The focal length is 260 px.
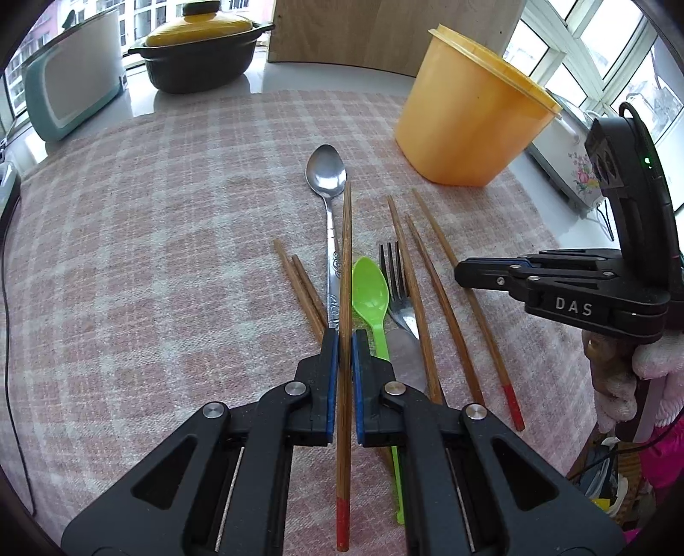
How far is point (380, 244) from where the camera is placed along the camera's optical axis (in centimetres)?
19.1

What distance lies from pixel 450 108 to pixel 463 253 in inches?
4.96

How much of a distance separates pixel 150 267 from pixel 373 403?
0.510 ft

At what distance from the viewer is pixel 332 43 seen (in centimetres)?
32.1

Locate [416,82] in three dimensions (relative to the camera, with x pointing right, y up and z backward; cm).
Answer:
(7.2, 18.4, -20.4)

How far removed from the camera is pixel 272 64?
31.2 cm

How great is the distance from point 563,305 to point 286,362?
14.6 cm

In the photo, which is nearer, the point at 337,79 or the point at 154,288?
the point at 154,288

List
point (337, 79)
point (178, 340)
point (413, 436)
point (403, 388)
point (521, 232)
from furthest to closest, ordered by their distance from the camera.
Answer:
point (337, 79)
point (521, 232)
point (178, 340)
point (403, 388)
point (413, 436)

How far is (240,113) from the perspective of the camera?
22.7 centimetres

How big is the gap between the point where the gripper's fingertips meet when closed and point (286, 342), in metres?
0.035

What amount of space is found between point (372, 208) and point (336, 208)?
0.101 feet

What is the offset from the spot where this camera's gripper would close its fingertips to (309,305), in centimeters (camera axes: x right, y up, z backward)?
(-2.0, 1.4, -2.5)

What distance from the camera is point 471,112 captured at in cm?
16.5

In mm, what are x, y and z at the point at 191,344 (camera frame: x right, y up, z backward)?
(-86, -42, -128)

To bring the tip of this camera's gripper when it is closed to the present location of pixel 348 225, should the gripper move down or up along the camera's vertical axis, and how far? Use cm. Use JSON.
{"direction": "up", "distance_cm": 6.4}

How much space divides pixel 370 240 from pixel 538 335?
0.187 metres

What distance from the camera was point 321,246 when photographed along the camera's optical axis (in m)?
0.179

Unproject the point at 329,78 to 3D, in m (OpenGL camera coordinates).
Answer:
(-0.019, 0.285, -0.318)

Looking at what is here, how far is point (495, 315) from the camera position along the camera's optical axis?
0.630 feet

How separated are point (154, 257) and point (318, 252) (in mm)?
113

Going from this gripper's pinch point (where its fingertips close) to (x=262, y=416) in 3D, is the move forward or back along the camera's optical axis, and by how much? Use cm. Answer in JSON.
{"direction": "back", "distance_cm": 6.6}

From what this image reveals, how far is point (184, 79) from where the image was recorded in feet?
0.682

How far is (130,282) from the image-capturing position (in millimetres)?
130

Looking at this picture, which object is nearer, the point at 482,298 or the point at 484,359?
the point at 484,359

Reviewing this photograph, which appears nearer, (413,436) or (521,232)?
(413,436)

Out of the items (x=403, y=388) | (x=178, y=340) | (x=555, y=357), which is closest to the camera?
(x=403, y=388)
